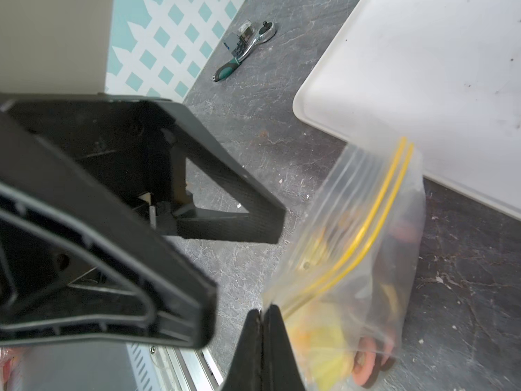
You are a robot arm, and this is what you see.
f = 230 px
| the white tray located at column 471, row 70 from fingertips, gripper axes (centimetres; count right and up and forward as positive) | [+20.3, +8.6, +19.1] |
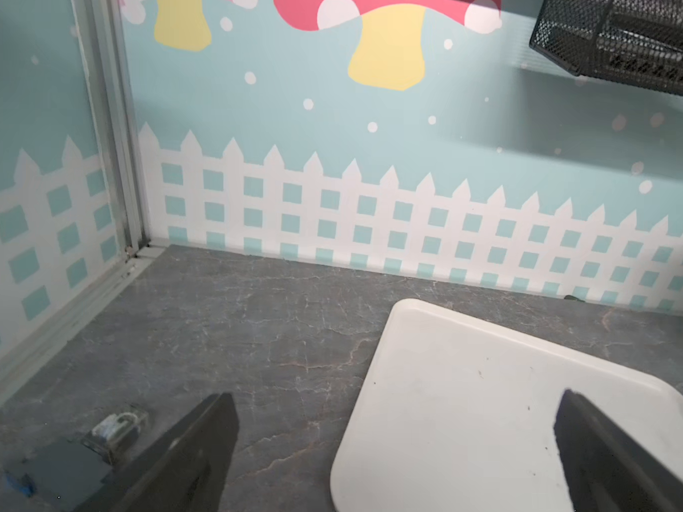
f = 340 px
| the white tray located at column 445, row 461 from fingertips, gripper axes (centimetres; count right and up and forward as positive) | [+4.9, -23.3, +12.0] |
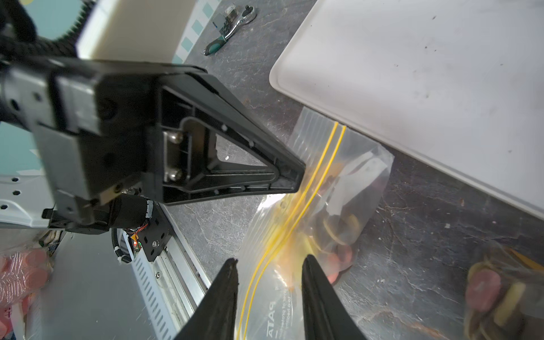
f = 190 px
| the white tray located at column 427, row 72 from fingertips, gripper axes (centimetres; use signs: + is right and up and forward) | [+18.8, +7.8, +18.6] |
